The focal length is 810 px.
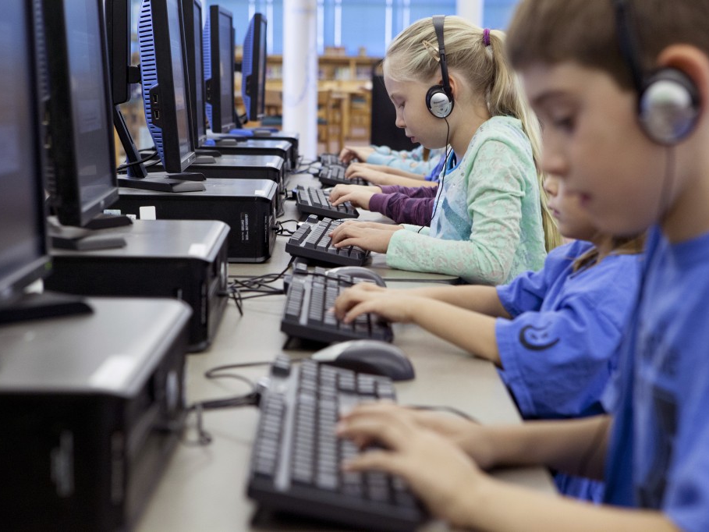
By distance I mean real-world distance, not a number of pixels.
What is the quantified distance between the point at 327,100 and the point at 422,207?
7012 millimetres

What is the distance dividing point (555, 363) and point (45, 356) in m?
0.62

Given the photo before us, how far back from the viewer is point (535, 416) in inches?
42.6

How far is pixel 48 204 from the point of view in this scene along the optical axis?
1177mm

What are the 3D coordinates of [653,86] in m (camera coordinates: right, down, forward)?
(0.23, -0.14, 0.62)

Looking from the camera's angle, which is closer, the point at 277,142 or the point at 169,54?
the point at 169,54

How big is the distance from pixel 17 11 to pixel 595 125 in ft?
2.06

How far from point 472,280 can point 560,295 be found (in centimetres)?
50

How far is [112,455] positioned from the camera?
0.61 m

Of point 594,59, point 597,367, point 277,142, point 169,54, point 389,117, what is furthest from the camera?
point 389,117

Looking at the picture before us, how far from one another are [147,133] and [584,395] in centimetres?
696

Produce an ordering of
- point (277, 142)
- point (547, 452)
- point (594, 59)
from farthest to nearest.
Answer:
1. point (277, 142)
2. point (547, 452)
3. point (594, 59)

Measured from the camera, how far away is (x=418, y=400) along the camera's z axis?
37.4 inches

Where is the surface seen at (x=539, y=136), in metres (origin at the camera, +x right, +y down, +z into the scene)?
(0.41, -0.29, 1.81)

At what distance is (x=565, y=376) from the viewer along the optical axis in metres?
1.03

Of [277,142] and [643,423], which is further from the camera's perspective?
[277,142]

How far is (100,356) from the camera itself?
0.66m

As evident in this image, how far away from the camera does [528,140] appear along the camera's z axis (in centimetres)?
173

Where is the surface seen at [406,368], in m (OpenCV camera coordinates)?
(0.07, 0.13, 1.02)

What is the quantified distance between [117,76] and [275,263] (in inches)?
25.5

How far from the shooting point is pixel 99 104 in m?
1.35

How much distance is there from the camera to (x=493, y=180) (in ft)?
5.20
